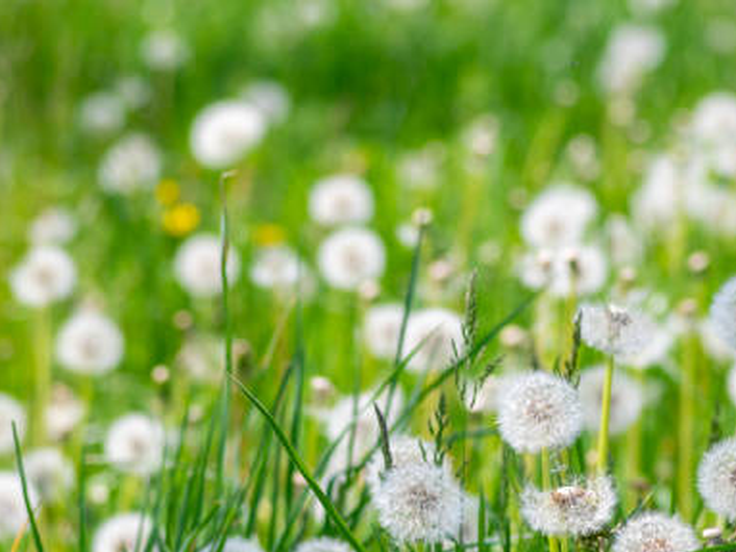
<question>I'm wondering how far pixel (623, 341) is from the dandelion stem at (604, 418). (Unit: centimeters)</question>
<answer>3.9 cm</answer>
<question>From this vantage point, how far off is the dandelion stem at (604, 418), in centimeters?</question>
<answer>91.6 cm</answer>
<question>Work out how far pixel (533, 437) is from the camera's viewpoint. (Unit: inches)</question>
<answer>34.1 in</answer>
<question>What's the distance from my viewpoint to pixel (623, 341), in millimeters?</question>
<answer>927 mm</answer>
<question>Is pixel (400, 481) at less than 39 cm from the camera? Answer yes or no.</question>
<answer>no</answer>
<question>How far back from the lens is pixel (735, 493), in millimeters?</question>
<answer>882 mm</answer>
